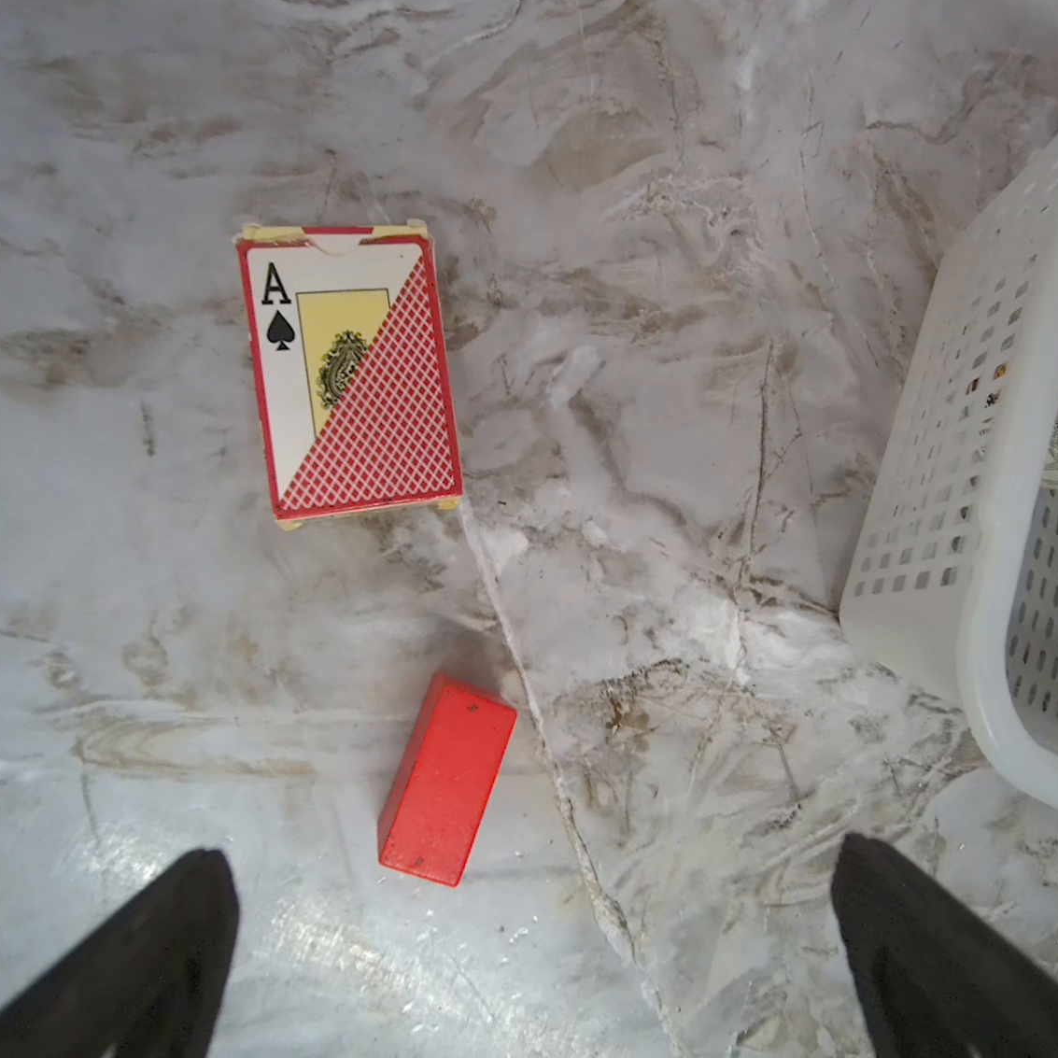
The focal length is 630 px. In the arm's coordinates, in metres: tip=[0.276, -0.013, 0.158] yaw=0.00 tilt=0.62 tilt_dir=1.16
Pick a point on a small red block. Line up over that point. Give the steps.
Small red block: pixel (456, 748)
Spot straight below the gripper: (439, 719)
Error right in the image ≈ 0.005 m
Error up in the image ≈ -0.009 m
Image right, in the arm's axes = (cos(yaw), sin(yaw)) = (cos(0.00), sin(0.00)) = (1.000, 0.000)
Image up, in the arm's axes = (-sin(yaw), cos(yaw)) = (0.000, 1.000)
Move = error right × image right + error up × image up = 0.005 × (1.000, 0.000) + (-0.009) × (0.000, 1.000) = (0.005, -0.009) m
Target = tip + move = (0.276, -0.013) + (0.005, -0.009) = (0.281, -0.022) m
Distance to move = √(0.005² + (-0.009)²) = 0.010 m
Lined up before moving (within 0.02 m)? 0.010 < 0.02, so yes
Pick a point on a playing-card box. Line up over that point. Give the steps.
Playing-card box: pixel (344, 297)
Spot straight below the gripper: (439, 719)
Error right in the image ≈ -0.034 m
Error up in the image ≈ 0.134 m
Image right, in the arm's axes = (cos(yaw), sin(yaw)) = (cos(0.00), sin(0.00)) = (1.000, 0.000)
Image up, in the arm's axes = (-sin(yaw), cos(yaw)) = (0.000, 1.000)
Move = error right × image right + error up × image up = -0.034 × (1.000, 0.000) + 0.134 × (0.000, 1.000) = (-0.034, 0.134) m
Target = tip + move = (0.276, -0.013) + (-0.034, 0.134) = (0.242, 0.121) m
Distance to move = √((-0.034)² + 0.134²) = 0.138 m
Lined up before moving (within 0.02 m)? 0.138 ≥ 0.02, so no
